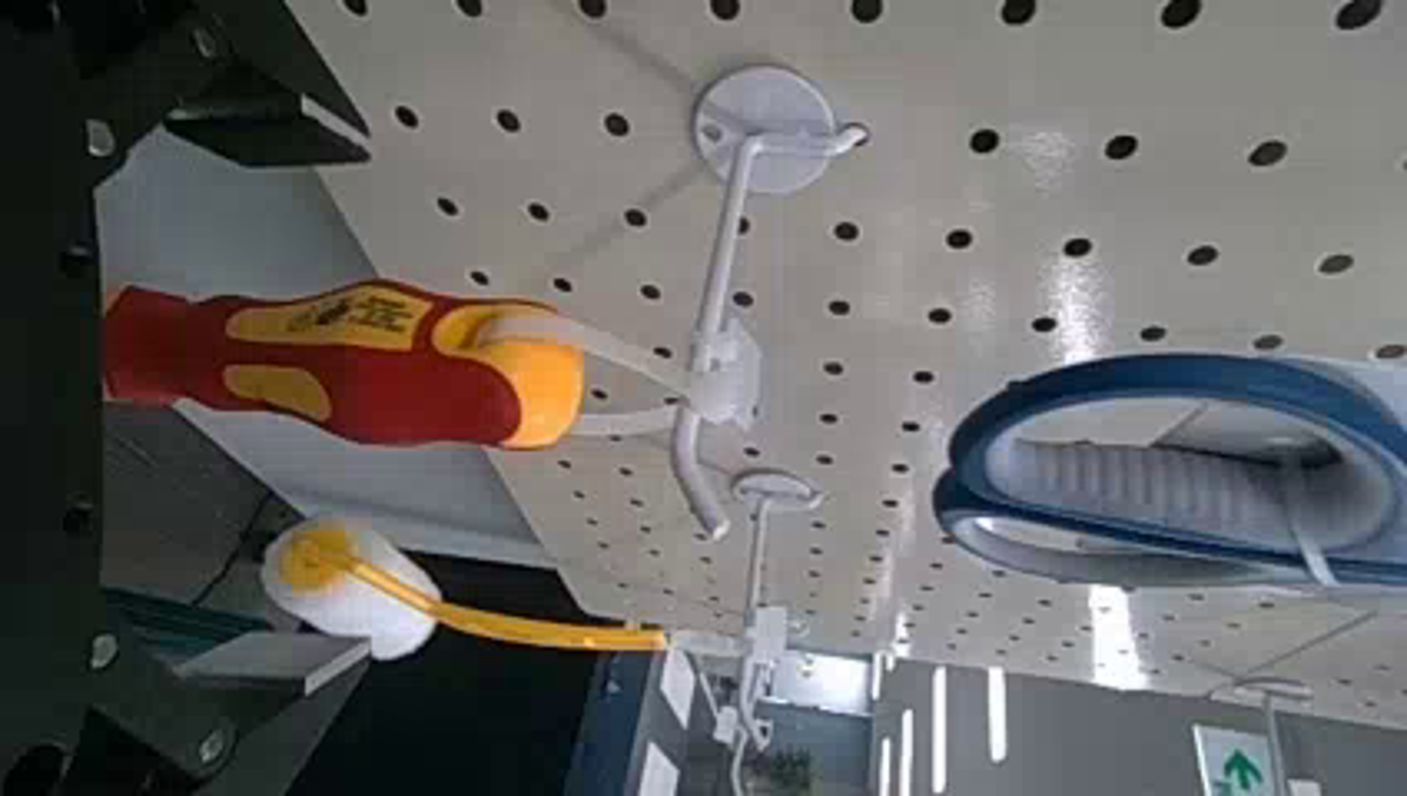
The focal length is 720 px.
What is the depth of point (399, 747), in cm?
143.4
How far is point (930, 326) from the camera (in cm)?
21.2
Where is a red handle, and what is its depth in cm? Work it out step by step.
Position in the image: (333, 359)
Edges: (340, 435), (346, 286)
Apparent size = sqrt((346 - 340)^2 + (435 - 286)^2) = 149 px
Actual size ≈ 2.7 cm
Depth = focal length * actual size / apparent size = 720 * 2.7 / 149 = 13.0 cm
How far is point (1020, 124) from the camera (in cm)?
15.6
